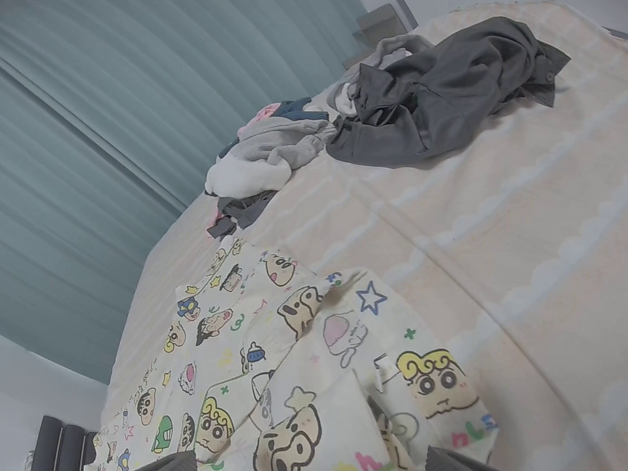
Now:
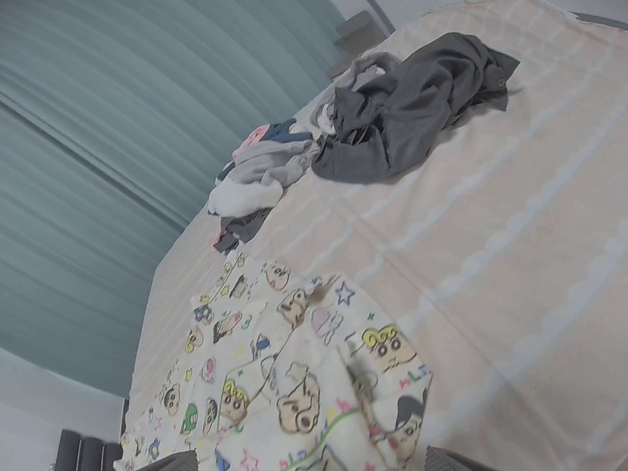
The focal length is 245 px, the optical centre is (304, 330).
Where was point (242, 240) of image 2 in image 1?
[240, 225]
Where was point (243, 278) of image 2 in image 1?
[238, 268]
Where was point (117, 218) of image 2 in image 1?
[112, 198]
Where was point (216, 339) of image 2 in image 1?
[200, 340]
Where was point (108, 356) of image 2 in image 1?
[95, 341]
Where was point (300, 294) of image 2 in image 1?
[310, 294]
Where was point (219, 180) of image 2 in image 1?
[220, 158]
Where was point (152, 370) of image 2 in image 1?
[130, 365]
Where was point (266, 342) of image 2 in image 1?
[260, 353]
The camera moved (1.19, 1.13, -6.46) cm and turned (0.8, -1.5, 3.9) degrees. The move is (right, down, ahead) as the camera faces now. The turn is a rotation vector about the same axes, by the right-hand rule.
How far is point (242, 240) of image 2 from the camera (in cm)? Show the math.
Match in image 1: (240, 225)
Lens distortion: too large to triangulate
Depth by eye ≈ 49.5 cm
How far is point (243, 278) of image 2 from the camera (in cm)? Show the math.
Match in image 1: (238, 268)
Lens distortion: small
Corrected for the turn = (238, 268) rotated by (-0.8, 1.5, -3.9) degrees = (241, 276)
Parallax in x = 241 - 243 = -2 px, too small to triangulate
Depth by eye ≈ 38.4 cm
